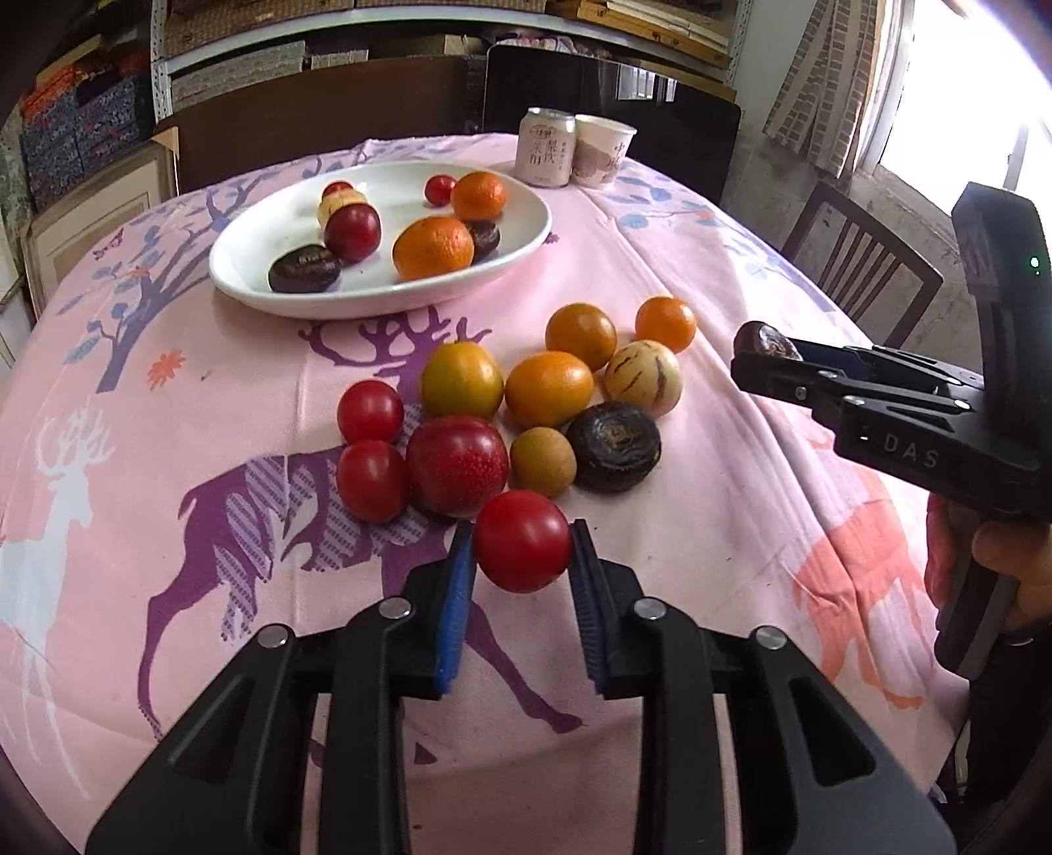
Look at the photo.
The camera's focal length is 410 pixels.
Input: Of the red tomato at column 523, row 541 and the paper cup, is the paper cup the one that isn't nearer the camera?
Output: yes
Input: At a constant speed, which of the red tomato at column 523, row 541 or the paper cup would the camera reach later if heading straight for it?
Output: the paper cup
